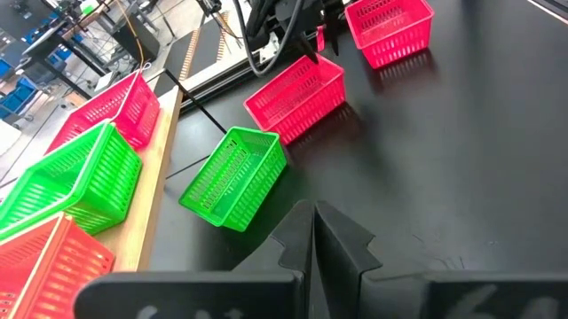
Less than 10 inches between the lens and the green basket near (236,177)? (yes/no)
no
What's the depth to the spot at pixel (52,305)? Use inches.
About 9.1 inches.
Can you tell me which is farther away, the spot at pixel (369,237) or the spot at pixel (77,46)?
The spot at pixel (77,46) is further.
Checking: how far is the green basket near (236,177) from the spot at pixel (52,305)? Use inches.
roughly 12.8 inches
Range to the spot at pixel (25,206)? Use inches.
The depth is 14.6 inches.
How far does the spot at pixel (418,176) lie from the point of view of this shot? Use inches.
Looks like 15.4 inches.
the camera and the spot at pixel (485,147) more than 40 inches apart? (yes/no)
no
